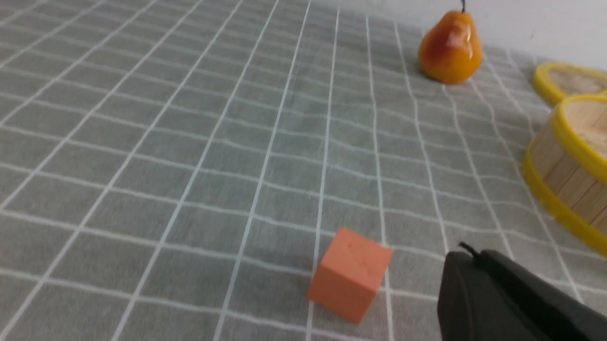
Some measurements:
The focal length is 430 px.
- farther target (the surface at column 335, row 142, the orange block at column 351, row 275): the surface at column 335, row 142
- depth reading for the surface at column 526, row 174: 0.43 metres
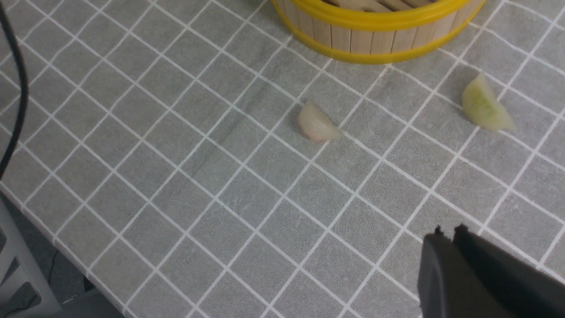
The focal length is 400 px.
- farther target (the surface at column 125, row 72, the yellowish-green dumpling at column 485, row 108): the surface at column 125, row 72
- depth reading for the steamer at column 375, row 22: 0.33 metres
